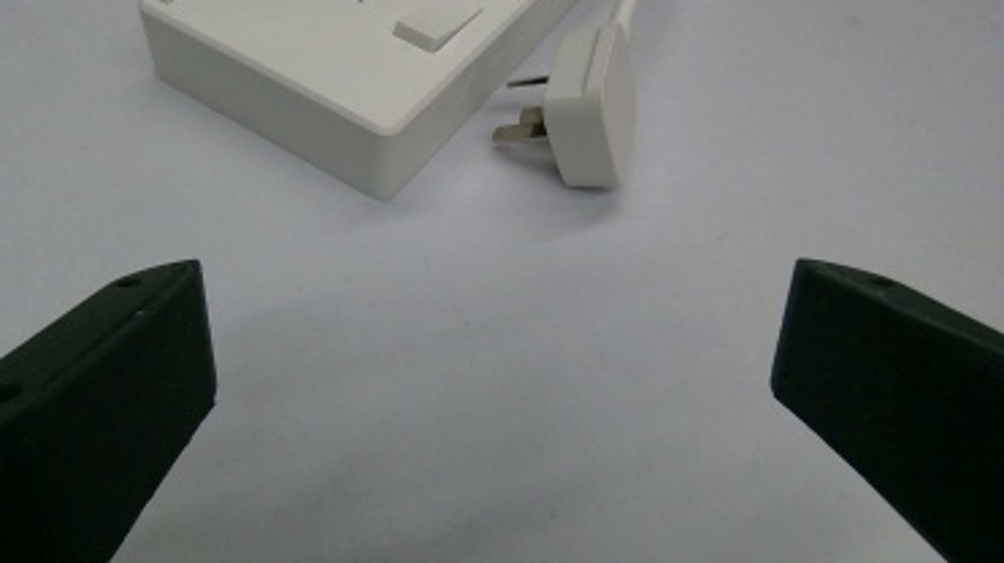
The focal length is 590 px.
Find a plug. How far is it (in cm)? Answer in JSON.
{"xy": [583, 117], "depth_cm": 15.1}
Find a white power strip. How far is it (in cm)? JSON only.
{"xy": [347, 50], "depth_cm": 16.1}
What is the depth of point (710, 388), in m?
0.14
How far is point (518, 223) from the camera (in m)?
0.17
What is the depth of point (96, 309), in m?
0.07
